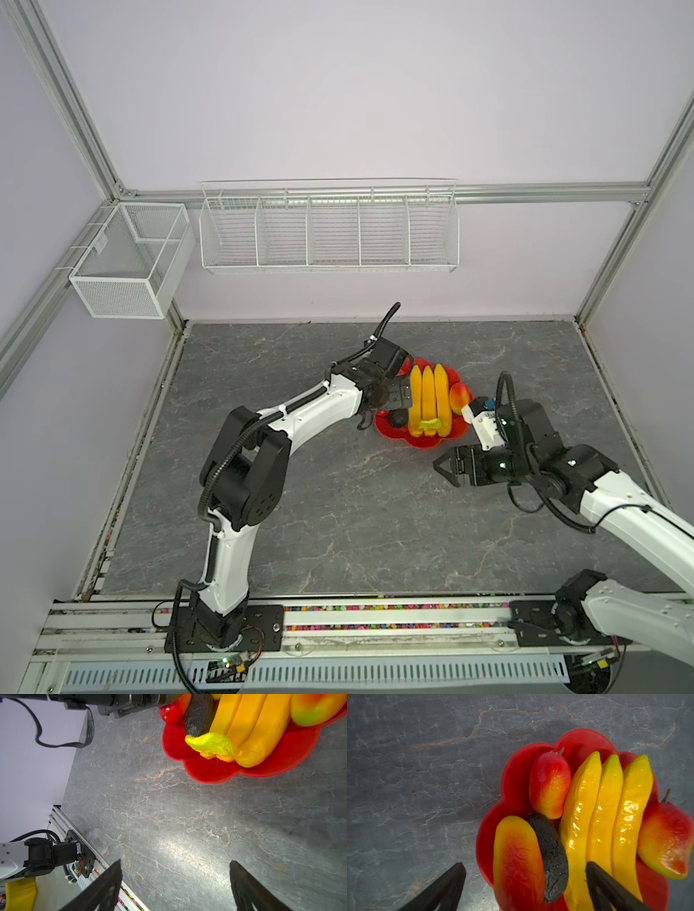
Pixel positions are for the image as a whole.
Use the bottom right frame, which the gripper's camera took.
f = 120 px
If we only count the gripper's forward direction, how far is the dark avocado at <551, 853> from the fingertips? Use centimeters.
Close to 3.1 cm.
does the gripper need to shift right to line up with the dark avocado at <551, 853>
yes
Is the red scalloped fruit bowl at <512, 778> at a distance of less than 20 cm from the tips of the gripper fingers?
yes
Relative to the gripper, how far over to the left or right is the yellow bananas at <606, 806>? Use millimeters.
It's 104 mm right.
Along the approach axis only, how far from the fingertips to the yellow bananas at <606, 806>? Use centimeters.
The yellow bananas at <606, 806>: 6.6 cm.
